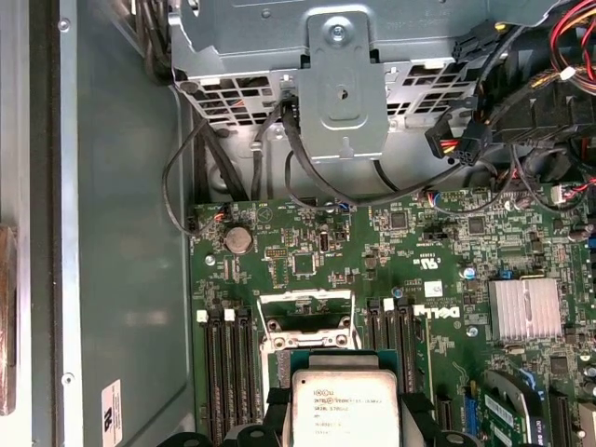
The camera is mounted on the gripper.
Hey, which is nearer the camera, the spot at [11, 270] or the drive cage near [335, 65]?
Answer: the drive cage near [335, 65]
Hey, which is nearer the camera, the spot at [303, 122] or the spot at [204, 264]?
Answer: the spot at [303, 122]
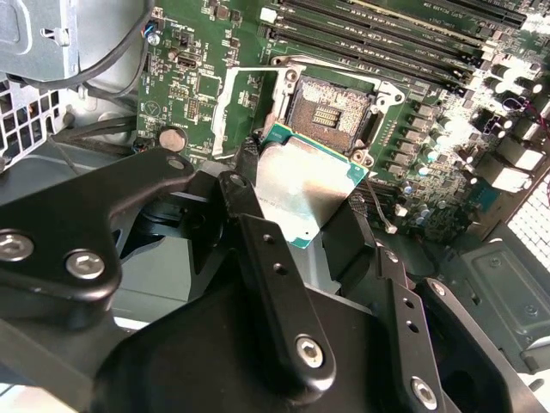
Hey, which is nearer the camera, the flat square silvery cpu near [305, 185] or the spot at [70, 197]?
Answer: the spot at [70, 197]
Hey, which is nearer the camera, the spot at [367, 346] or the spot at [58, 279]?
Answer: the spot at [58, 279]
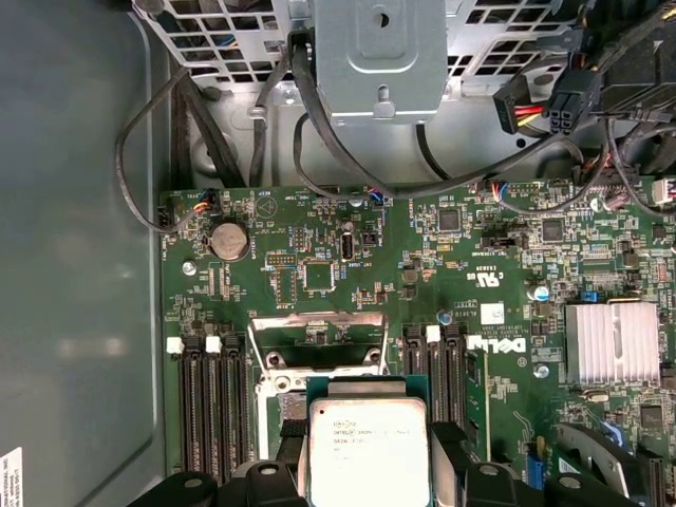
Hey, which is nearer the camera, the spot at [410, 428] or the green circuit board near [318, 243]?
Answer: the spot at [410, 428]
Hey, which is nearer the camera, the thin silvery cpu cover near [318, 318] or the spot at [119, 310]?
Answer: the spot at [119, 310]
